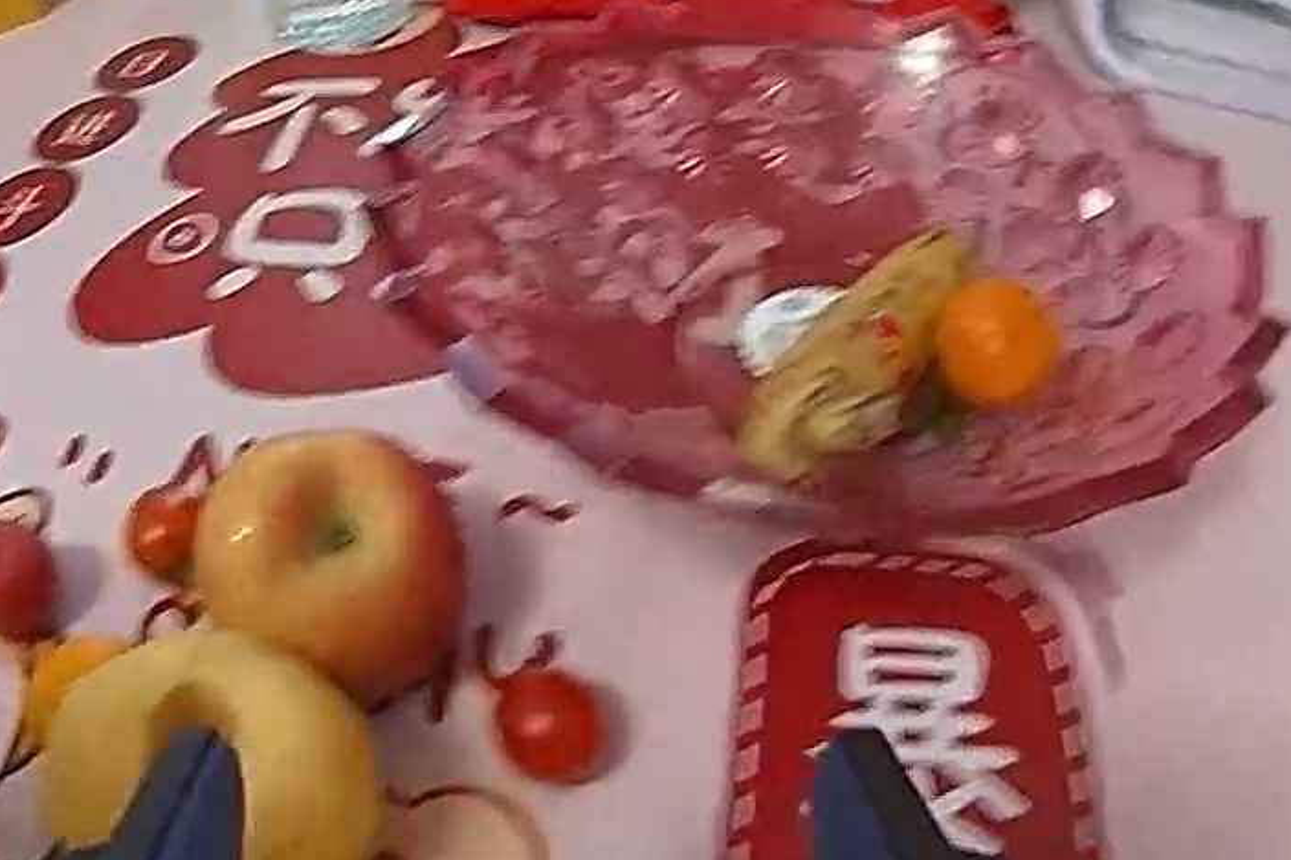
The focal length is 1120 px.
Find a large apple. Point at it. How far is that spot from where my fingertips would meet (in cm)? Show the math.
Where the fingertips would meet: at (534, 764), depth: about 12.9 cm
Large apple: at (321, 547), depth: about 25.6 cm
Forward = object depth - fingertip depth = 25.6 - 12.9 = 12.7 cm
Right of the fingertips: about -4.8 cm
Down from the fingertips: about -1.5 cm
Distance = sqrt(forward^2 + right^2 + down^2) = sqrt(12.7^2 + (-4.8)^2 + (-1.5)^2) = 13.7 cm
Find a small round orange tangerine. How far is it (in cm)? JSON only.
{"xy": [994, 330], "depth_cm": 30.6}
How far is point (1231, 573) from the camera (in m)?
0.290
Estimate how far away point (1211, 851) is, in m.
0.232
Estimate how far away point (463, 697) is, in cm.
28.3
